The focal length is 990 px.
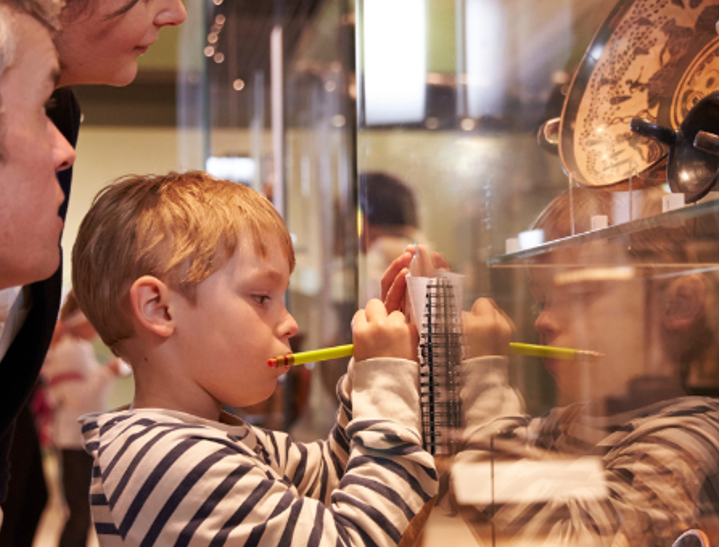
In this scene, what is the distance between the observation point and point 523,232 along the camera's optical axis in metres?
1.06

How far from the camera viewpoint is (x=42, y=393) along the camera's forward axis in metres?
4.34

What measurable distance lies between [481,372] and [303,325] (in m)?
2.81

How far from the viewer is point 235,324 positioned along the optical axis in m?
1.02

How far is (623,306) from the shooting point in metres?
0.89

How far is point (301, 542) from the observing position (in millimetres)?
860

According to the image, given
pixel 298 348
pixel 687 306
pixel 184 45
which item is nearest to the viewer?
pixel 687 306

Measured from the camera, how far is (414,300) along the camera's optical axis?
40.7 inches

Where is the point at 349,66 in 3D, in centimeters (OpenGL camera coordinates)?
(-3, 80, -390)

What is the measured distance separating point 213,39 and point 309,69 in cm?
62

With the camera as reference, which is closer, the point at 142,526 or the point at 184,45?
the point at 142,526

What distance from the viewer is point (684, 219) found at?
29.6 inches

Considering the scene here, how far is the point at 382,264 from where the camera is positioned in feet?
3.89

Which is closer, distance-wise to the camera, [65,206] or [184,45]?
[65,206]

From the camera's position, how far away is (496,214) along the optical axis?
3.65 feet

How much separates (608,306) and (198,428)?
1.31ft

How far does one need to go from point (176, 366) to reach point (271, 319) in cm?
11

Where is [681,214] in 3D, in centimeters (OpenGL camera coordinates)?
(25, 5, -75)

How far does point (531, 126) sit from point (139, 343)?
482 millimetres

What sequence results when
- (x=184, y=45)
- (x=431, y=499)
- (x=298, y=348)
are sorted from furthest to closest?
(x=184, y=45) → (x=298, y=348) → (x=431, y=499)

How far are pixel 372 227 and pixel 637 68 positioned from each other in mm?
387

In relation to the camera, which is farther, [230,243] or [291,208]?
[291,208]

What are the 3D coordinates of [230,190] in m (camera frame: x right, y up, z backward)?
(-0.13, 0.09, -1.06)
